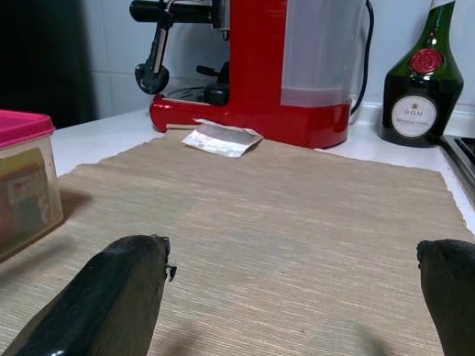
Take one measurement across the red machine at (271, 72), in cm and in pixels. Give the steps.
Physical size ≈ 29.5 cm
Edges: (136, 72), (351, 72)
Apparent size = 351 − 136 = 215 px
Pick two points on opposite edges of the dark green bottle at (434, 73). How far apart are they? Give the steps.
Physical size ≈ 8.5 cm
Edges: (401, 59), (462, 86)
Apparent size = √((462 − 401)² + (86 − 59)²) = 67 px
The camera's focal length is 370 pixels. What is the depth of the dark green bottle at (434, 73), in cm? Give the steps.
Distance = focal length × physical size / apparent size = 370 × 8.5 / 67 = 46.9 cm
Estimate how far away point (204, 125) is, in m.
0.445
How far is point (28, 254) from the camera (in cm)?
20.5
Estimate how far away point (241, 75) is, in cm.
43.4
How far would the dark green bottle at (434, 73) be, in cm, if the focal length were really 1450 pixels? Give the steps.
Distance = focal length × physical size / apparent size = 1450 × 8.5 / 67 = 184.0 cm
